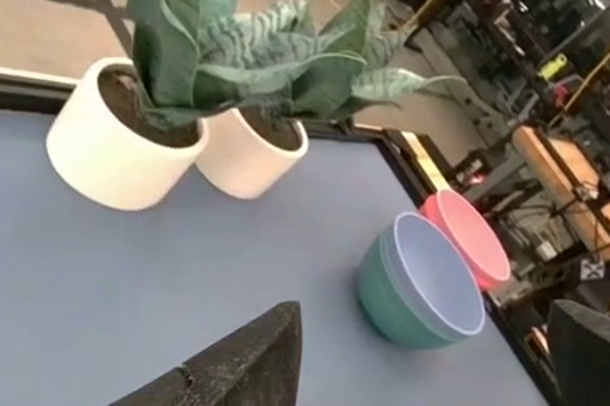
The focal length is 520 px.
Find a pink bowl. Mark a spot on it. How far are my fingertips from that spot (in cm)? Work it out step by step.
Where the fingertips would meet: at (427, 325), depth: about 11.0 cm
Pink bowl: at (447, 208), depth: about 71.4 cm
Forward = object depth - fingertip depth = 71.4 - 11.0 = 60.4 cm
Right of the fingertips: about 8.3 cm
Down from the fingertips: about -5.6 cm
Total distance = sqrt(forward^2 + right^2 + down^2) = sqrt(60.4^2 + 8.3^2 + (-5.6)^2) = 61.2 cm
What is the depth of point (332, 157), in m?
0.730
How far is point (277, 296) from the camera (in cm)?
48.2
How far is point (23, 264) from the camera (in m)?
0.327
